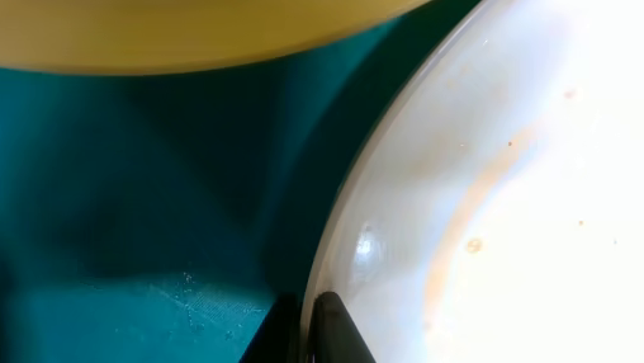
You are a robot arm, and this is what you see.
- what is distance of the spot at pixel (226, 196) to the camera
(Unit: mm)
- Around 86 millimeters.
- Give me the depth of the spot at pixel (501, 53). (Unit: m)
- Around 0.084 meters.
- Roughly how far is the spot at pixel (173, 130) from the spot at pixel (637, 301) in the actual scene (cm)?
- Around 12.9 centimeters.
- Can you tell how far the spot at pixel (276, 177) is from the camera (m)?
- Around 0.087 meters.
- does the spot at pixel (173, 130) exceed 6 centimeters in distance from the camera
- Yes.
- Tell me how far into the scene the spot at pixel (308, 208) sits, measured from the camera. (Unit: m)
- Around 0.090 meters.
